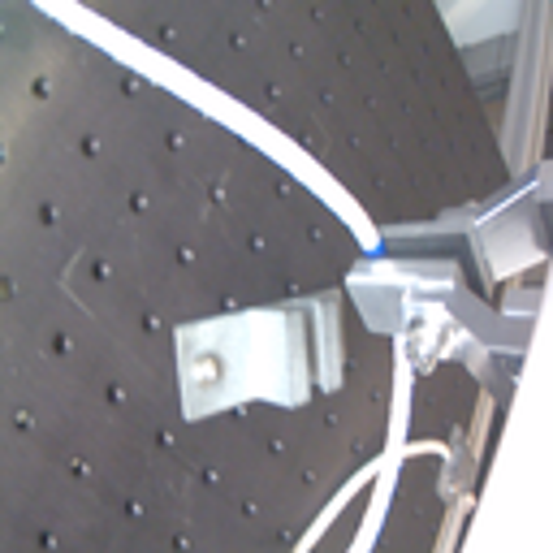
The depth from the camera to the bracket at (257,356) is 19.1 cm.
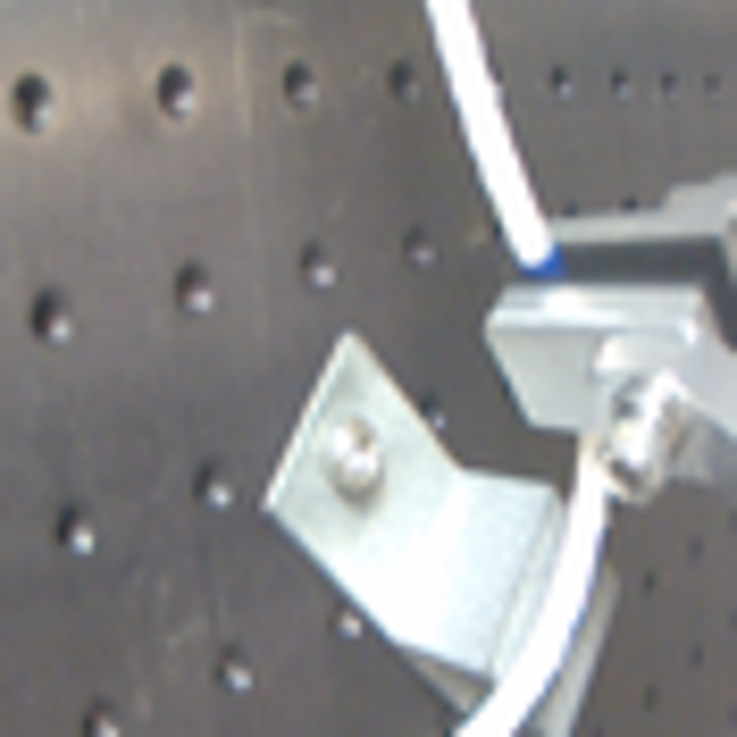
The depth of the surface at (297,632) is 15.5 cm.
